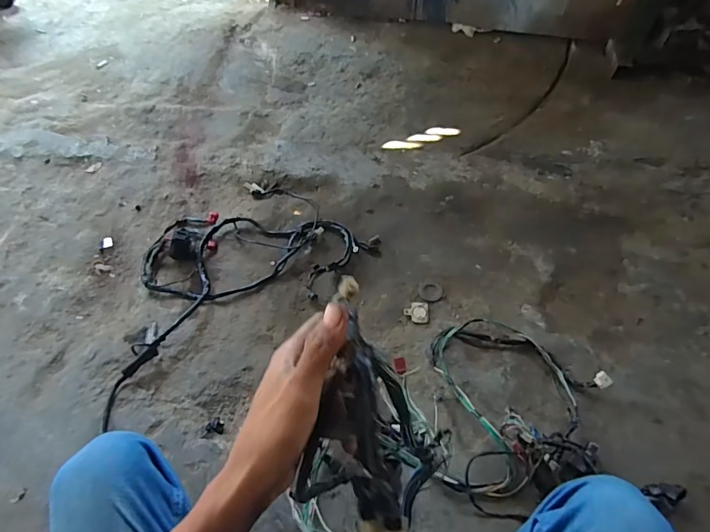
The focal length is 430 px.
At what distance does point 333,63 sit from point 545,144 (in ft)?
2.555

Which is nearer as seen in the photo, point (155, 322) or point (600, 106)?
point (155, 322)

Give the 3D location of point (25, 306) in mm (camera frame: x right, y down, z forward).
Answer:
(-760, 94, 988)

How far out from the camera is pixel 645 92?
1.398m

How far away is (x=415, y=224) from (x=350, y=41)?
2.913 ft

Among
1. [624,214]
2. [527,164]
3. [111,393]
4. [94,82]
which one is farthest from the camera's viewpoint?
[94,82]

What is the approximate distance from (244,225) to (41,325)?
50.1 cm

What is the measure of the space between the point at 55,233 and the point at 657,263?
150.4 centimetres

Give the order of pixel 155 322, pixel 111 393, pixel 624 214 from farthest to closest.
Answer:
1. pixel 624 214
2. pixel 155 322
3. pixel 111 393

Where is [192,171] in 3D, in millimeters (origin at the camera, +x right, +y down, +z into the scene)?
(-472, -274, 1249)

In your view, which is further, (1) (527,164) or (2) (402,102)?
(2) (402,102)

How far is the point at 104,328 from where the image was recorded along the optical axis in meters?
0.962

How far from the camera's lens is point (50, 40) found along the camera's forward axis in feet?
5.549

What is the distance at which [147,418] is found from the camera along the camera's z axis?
82.5 centimetres

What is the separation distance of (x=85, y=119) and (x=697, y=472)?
1808mm

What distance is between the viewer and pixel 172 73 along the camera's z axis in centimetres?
157.8

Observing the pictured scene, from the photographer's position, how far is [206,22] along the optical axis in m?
1.751

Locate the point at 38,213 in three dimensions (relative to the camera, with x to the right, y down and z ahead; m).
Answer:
(-0.859, -0.144, 1.163)

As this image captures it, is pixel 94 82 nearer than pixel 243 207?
No

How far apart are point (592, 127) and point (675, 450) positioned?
933 mm

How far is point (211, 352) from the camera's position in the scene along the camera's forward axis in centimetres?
92.6

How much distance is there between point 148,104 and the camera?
1.466 m

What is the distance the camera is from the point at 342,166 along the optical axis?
48.85 inches
